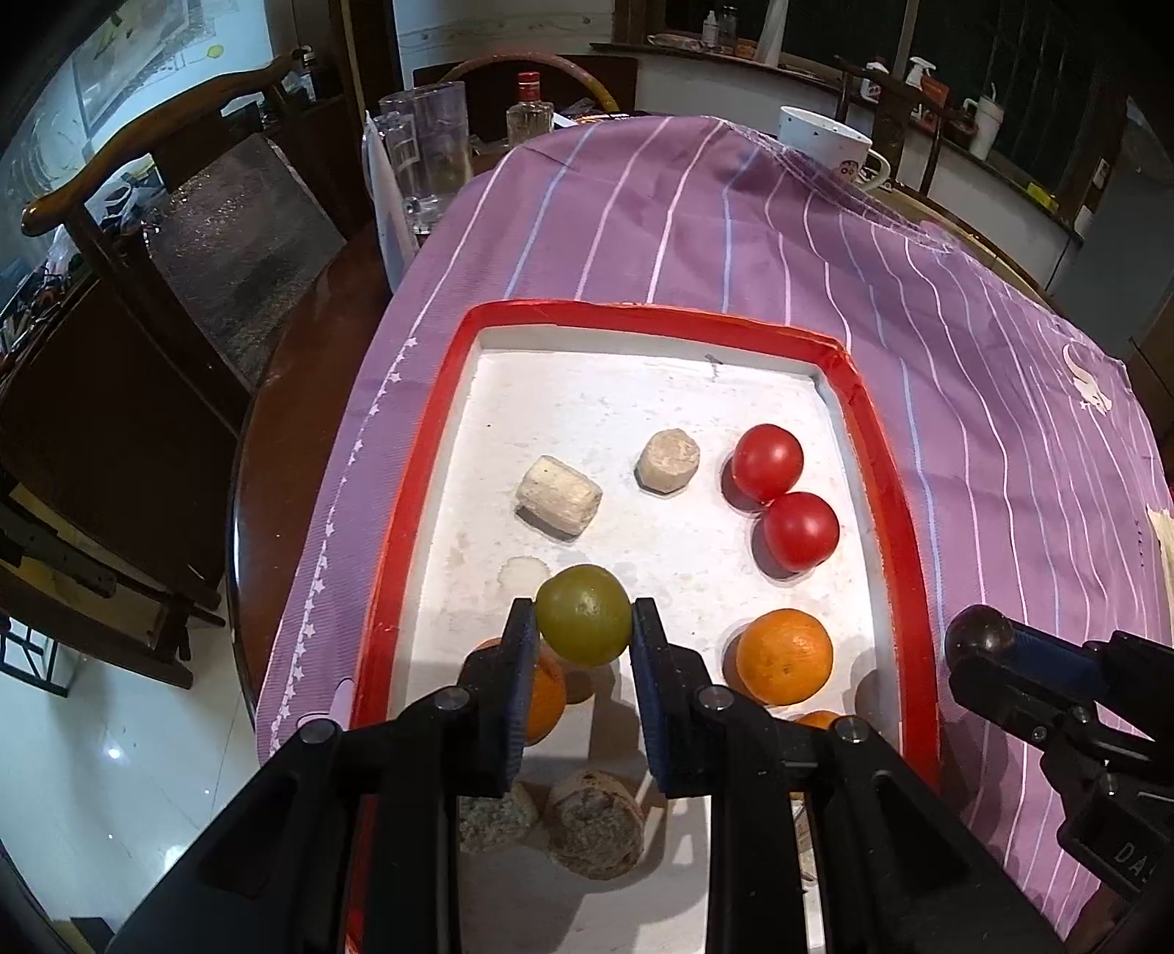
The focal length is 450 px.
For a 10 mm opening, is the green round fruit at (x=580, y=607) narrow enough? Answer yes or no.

No.

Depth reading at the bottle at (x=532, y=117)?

Approximately 388 mm.

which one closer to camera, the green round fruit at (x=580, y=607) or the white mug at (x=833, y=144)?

The closer one is the green round fruit.

